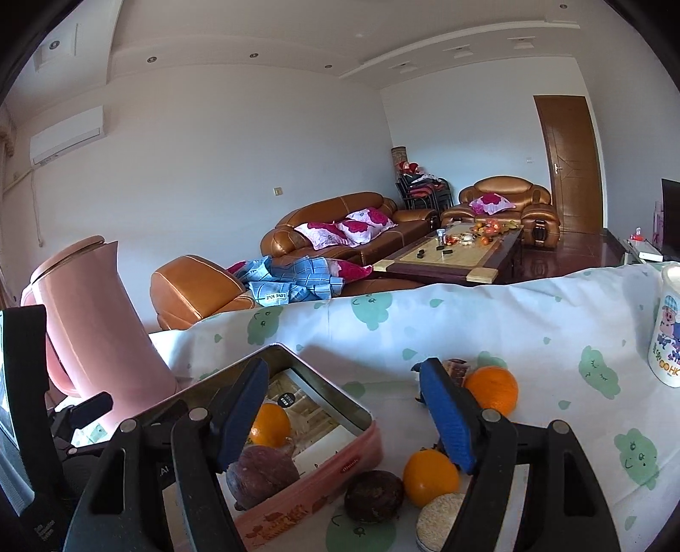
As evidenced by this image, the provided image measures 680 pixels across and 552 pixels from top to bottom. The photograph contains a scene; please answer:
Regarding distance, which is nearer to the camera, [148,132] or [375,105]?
[148,132]

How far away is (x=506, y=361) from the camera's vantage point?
0.204m

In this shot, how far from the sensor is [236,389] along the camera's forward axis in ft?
0.278

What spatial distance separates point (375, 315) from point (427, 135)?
173.16 inches

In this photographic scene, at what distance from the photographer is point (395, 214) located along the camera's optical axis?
135.02 inches

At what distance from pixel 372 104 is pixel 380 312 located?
4647 mm

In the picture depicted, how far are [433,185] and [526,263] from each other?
6.092 ft

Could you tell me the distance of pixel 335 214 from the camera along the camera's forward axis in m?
2.910

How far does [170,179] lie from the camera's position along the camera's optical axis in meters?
1.938

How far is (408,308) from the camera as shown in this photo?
0.845ft

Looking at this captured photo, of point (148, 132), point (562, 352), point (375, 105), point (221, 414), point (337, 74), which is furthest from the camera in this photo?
point (375, 105)

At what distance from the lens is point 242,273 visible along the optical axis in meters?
1.368

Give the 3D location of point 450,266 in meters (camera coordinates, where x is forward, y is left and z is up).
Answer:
(1.358, -0.607, 0.059)

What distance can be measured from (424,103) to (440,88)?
417mm

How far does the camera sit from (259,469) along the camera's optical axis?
120 millimetres

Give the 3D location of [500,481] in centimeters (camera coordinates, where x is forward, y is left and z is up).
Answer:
(3.9, -3.9, -4.9)

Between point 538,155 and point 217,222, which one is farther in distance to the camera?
point 538,155

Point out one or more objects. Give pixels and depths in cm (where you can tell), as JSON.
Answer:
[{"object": "coffee table", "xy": [452, 258], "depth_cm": 144.9}, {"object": "dark round fruit", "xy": [374, 495], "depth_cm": 11.4}, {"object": "white printed cup", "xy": [668, 327]}]
